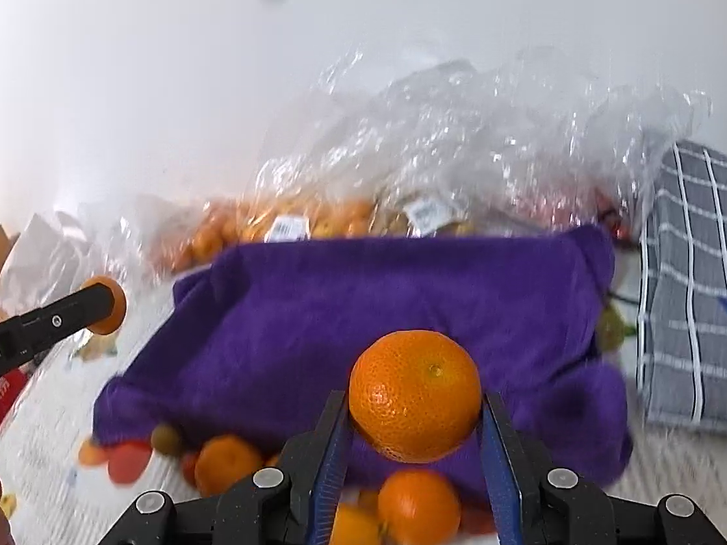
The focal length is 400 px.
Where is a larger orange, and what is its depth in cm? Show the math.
Location: (416, 396)
Edges: (349, 397), (481, 397)
Size in pixels = 481 - 349 = 132 px
Real size ≈ 3.7 cm
Distance = focal length * real size / size in pixels = 400 * 3.7 / 132 = 11.2 cm
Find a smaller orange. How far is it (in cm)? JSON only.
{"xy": [420, 507], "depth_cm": 16.0}
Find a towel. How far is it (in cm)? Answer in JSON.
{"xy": [264, 331], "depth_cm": 32.0}
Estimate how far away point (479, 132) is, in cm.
37.9
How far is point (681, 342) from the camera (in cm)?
22.2
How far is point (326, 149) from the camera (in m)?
0.44
